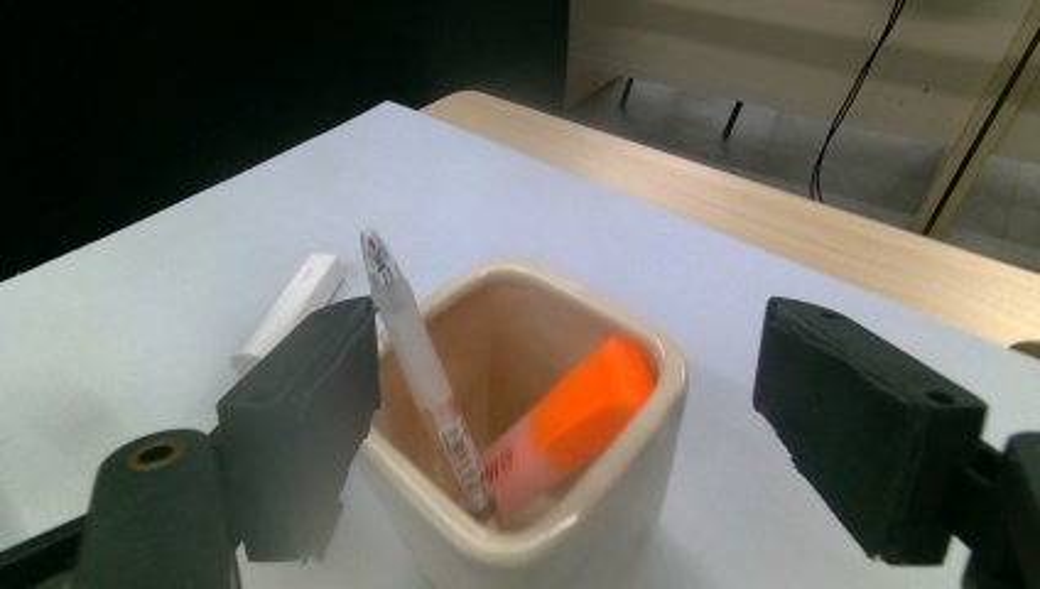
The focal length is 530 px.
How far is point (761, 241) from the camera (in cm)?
37.2
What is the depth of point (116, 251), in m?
0.39
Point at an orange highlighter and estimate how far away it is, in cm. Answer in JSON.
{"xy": [587, 408], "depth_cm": 14.5}
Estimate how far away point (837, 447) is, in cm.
8.0
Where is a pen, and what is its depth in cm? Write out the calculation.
Position in the image: (391, 288)
Opposite edges: (406, 381), (442, 367)
Apparent span = √((442 − 406)² + (381 − 367)²) = 39 px
Real span ≈ 1.2 cm
Depth = focal length × real span ÷ apparent span = 530 × 1.2 ÷ 39 = 16.3 cm
